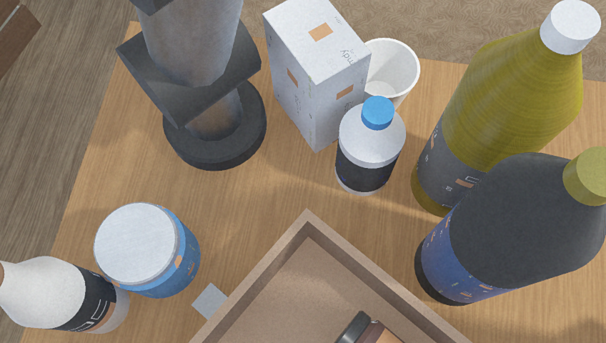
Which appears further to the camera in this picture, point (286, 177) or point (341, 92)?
point (286, 177)

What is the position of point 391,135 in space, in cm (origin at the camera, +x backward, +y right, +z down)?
(-47.6, 8.5, -3.5)

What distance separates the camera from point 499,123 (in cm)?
36.2

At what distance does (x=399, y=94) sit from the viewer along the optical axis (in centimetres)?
55.3

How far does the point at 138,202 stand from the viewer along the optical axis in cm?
49.3

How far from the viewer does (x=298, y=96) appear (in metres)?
0.53

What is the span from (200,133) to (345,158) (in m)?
0.17

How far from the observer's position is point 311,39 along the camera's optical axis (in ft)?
1.55

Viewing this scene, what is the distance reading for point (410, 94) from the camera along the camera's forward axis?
63.8 centimetres

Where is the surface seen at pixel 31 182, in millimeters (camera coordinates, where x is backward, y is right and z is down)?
(-1401, -770, 31)

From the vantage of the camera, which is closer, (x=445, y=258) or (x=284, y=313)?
(x=445, y=258)

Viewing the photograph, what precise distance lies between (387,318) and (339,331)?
0.06m

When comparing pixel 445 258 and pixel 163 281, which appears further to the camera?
pixel 163 281

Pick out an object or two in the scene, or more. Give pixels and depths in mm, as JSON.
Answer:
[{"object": "cup", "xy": [391, 70], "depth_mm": 617}, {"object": "bottle", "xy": [369, 146], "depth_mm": 478}, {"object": "cube", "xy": [209, 301], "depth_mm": 523}]

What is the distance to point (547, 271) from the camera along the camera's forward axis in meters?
0.33

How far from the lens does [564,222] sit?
0.970 ft

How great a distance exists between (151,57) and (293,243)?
0.764 ft

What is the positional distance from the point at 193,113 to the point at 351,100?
0.17 metres
